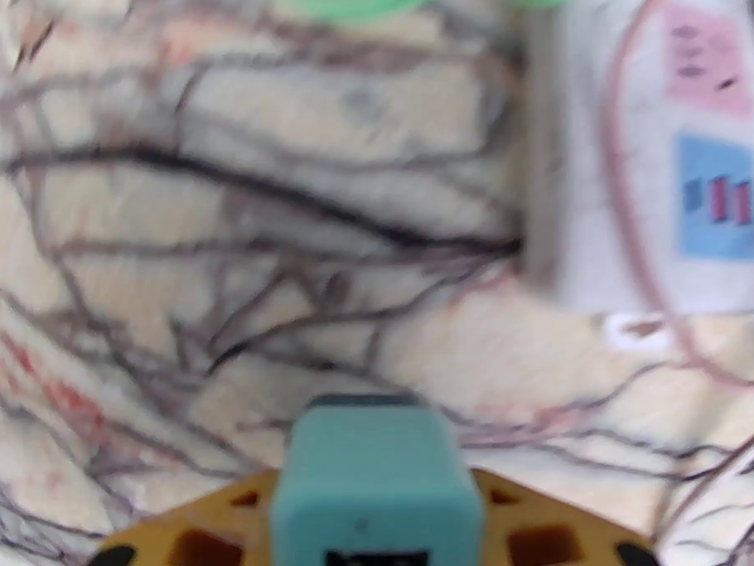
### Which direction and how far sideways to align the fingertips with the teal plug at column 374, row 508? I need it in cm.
That's 0.4 cm right.

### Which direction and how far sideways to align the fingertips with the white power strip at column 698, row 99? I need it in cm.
That's 9.8 cm right.

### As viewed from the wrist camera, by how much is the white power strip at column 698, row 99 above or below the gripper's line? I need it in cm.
Jog 5.4 cm up.

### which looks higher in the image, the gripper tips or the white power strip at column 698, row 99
In the image, the white power strip at column 698, row 99 appears higher than the gripper tips.

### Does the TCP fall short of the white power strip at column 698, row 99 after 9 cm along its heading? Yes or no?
No

